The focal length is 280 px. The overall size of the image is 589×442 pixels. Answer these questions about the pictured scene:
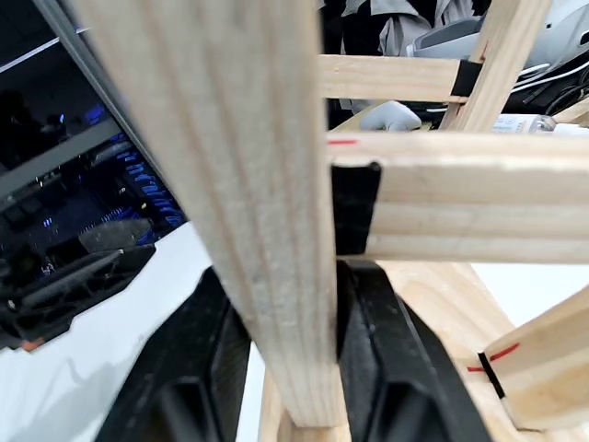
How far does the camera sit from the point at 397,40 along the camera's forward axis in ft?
2.869

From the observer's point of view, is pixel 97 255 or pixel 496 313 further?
pixel 496 313

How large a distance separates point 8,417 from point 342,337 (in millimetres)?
455

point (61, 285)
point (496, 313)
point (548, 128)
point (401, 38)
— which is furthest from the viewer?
point (401, 38)

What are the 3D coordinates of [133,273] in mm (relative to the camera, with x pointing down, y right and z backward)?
(20, -91, -160)

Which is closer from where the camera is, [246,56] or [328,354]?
[246,56]

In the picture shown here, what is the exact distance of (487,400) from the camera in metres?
0.147

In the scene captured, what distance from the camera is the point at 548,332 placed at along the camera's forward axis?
0.390 ft

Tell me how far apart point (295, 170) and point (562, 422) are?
16.6 cm

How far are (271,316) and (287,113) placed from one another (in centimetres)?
4.6

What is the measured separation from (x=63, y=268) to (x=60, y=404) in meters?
0.245

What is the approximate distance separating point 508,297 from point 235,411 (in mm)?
206

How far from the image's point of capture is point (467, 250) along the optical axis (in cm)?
6.6

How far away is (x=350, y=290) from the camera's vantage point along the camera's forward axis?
0.068m

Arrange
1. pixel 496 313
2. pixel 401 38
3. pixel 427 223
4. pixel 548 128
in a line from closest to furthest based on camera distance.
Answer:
pixel 427 223, pixel 496 313, pixel 548 128, pixel 401 38

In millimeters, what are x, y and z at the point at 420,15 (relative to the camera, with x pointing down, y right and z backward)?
(-678, 384, -849)

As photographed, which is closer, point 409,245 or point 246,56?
point 246,56

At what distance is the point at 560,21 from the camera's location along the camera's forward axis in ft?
1.056

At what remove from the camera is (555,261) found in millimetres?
67

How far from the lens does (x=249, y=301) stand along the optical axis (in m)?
0.065

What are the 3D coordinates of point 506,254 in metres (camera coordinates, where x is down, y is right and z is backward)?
(0.004, 0.050, -0.066)

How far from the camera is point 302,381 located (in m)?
0.099

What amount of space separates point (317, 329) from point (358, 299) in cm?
1.4
